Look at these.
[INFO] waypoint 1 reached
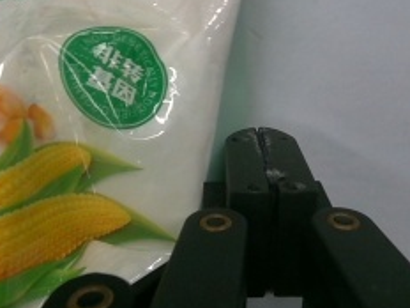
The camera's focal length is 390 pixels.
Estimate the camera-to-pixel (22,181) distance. around 97 millimetres
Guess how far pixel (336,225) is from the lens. around 70 millimetres
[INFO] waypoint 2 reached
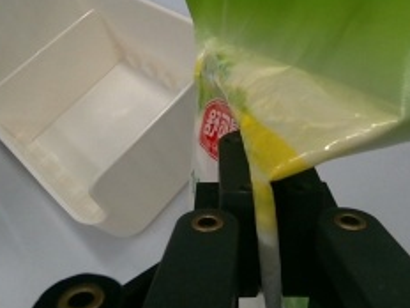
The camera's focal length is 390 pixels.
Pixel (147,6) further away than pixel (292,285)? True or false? true
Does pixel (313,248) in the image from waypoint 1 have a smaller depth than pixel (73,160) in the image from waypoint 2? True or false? true
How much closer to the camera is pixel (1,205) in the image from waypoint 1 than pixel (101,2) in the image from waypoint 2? 247 millimetres
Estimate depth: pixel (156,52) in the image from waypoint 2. around 332 millimetres
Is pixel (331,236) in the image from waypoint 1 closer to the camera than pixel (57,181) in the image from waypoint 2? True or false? true
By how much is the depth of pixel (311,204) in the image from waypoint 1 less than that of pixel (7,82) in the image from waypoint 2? 254 millimetres
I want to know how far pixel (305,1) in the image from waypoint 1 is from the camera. around 143 millimetres
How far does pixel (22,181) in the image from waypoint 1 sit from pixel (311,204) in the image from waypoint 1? around 69 millimetres
